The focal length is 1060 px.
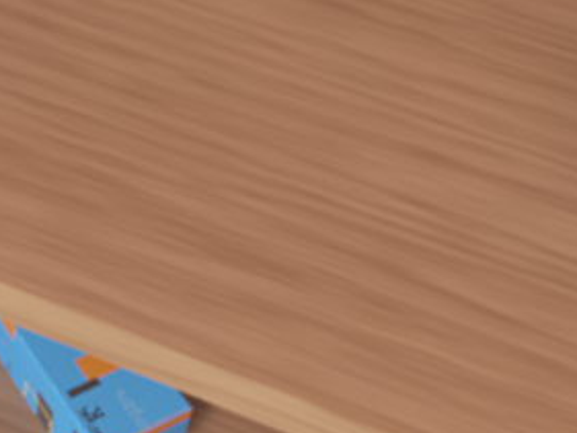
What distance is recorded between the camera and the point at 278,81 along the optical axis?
26.2 centimetres

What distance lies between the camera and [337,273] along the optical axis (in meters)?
0.226

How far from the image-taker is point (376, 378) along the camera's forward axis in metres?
0.210

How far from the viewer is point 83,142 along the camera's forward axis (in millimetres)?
235

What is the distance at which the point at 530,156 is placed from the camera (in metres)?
0.262
